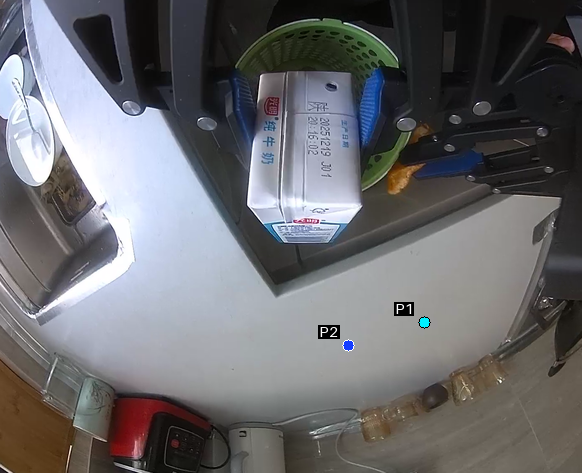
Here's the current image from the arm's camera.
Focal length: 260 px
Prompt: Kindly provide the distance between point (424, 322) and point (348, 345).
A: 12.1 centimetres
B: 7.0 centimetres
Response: A

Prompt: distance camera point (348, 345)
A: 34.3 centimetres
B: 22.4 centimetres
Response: A

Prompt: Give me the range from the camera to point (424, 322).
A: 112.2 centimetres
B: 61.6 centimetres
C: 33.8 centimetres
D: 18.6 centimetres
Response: C

